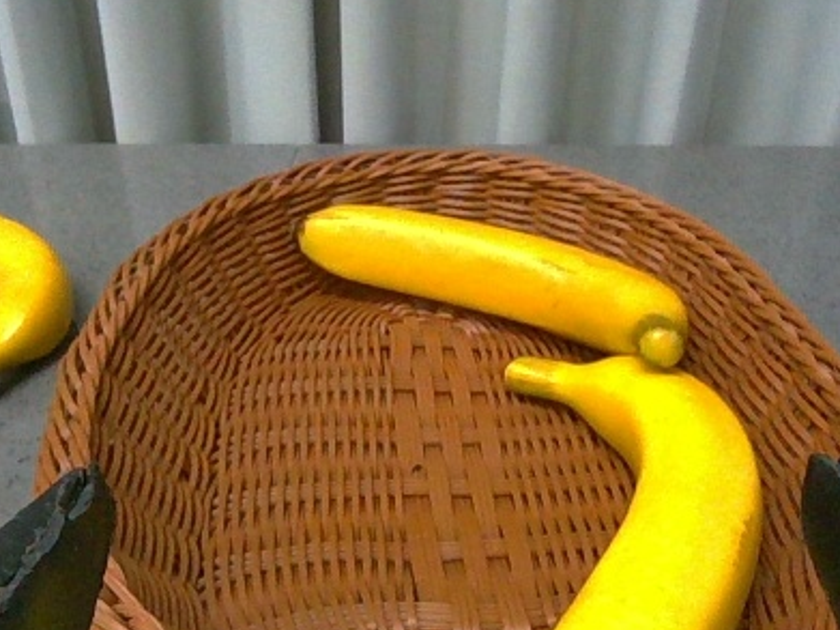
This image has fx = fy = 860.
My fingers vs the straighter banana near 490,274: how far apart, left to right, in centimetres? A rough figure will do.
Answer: 5 cm right
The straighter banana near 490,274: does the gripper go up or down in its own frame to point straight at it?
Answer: down
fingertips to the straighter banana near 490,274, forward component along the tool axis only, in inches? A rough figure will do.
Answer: 10 in
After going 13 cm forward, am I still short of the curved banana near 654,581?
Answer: no
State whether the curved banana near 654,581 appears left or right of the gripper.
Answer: right
